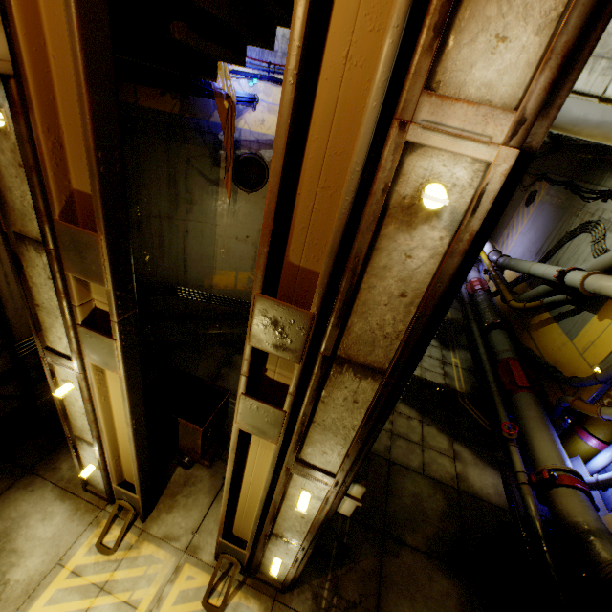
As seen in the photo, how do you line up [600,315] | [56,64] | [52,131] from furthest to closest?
[600,315]
[52,131]
[56,64]

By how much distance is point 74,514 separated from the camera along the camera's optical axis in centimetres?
476

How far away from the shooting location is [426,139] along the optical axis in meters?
1.47

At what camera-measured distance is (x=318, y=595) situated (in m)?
4.59

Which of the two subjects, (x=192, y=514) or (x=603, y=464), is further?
(x=603, y=464)

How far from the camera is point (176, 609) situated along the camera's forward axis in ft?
13.6

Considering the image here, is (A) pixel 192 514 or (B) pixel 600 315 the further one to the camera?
(B) pixel 600 315

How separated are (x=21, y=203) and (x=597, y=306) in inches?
482

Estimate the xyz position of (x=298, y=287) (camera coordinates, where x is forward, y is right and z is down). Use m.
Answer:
(2.22, -0.05, -0.14)

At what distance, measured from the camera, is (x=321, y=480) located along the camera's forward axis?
117 inches

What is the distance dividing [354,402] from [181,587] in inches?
170

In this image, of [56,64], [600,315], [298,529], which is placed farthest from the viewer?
[600,315]

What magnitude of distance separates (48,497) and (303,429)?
5.02 m

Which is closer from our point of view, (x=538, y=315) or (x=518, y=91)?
(x=518, y=91)

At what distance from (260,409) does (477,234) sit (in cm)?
213

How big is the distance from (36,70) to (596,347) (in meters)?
11.6

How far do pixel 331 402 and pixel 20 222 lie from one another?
3.10 m

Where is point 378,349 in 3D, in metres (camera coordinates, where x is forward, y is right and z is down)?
(2.15, 0.51, 0.31)

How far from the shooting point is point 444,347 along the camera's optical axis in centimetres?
1102

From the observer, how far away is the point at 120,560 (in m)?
4.43

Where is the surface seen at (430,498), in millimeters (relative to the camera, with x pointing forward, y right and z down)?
(6219, 2536, 3916)

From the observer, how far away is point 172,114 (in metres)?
5.86

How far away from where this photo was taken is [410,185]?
163 cm
